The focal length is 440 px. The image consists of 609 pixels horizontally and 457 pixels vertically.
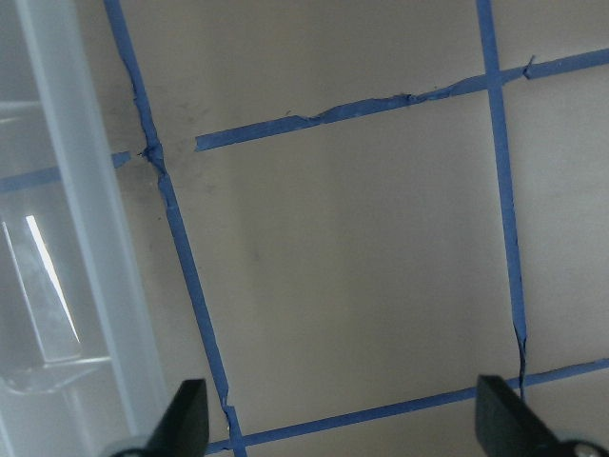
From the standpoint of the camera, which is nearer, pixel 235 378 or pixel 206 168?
pixel 206 168

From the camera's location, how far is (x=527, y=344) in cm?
35.3

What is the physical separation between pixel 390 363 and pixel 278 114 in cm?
21.1

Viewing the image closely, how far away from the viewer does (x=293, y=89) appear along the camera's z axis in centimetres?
30.0

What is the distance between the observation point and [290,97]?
0.988 feet

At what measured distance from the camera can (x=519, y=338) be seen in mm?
351

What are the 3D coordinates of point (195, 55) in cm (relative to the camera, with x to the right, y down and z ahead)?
(-7.6, -11.3, 29.2)

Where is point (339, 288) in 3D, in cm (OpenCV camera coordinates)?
(2.2, 4.8, 33.5)

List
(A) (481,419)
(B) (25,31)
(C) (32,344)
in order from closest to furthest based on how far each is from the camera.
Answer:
(A) (481,419)
(B) (25,31)
(C) (32,344)

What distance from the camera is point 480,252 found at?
1.094 ft

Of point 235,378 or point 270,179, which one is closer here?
point 270,179

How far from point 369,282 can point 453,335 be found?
3.23 inches

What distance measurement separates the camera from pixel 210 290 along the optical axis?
0.330m

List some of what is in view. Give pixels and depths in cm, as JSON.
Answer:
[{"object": "brown paper", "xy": [362, 238], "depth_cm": 32.6}]

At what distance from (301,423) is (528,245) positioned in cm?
22.9

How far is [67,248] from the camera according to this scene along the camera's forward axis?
31.8 centimetres

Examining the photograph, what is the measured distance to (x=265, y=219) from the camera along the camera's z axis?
32.0 cm

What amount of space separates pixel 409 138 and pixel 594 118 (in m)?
0.134
